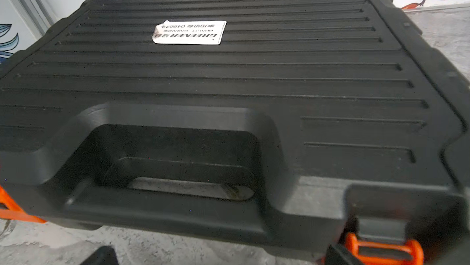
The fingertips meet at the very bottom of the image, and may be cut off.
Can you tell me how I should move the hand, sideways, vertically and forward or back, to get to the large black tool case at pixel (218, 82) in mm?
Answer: left by 2, up by 50, forward by 81
